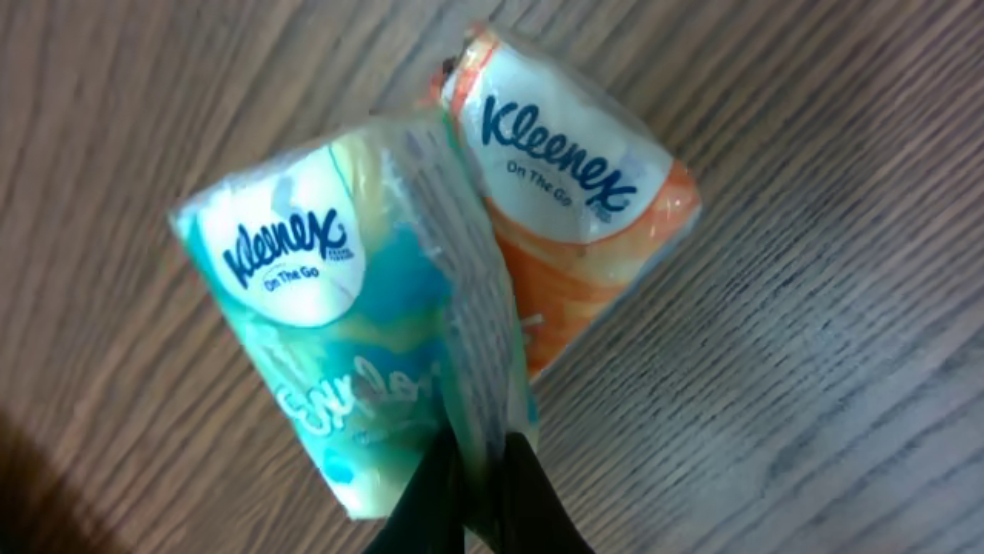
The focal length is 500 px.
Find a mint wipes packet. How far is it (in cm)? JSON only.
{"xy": [340, 239], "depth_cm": 7.4}
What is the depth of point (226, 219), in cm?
7.8
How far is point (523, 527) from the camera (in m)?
0.061
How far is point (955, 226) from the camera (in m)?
0.104
